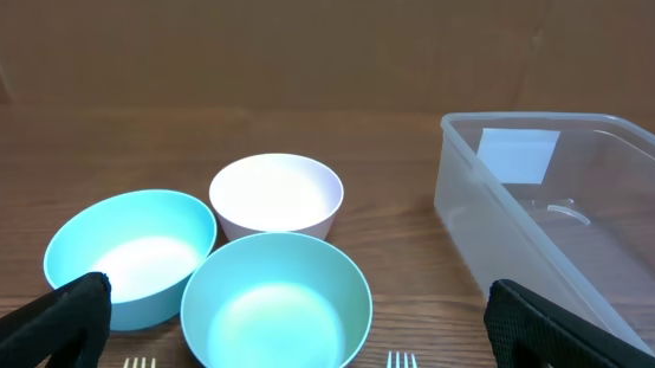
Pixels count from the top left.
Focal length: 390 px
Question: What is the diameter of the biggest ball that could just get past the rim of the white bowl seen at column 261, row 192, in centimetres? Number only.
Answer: 11

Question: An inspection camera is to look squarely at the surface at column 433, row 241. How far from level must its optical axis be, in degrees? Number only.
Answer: 90

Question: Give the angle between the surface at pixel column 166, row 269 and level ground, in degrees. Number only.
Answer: 1

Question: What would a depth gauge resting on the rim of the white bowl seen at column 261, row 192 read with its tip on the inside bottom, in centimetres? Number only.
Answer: 5

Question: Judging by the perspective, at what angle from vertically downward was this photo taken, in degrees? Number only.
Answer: 56

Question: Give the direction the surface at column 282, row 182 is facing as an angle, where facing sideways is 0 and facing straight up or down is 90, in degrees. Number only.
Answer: 31

